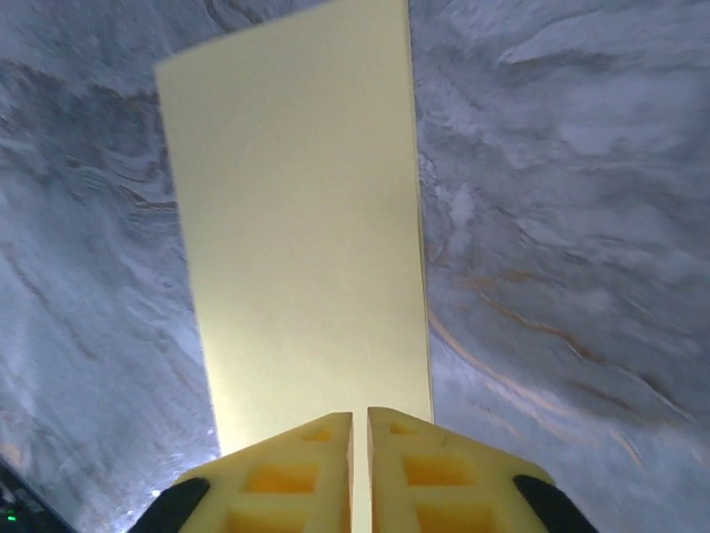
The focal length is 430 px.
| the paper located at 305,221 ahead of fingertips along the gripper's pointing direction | 5.7 cm. |
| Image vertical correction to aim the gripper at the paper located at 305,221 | Up. |
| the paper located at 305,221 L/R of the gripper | Left. |
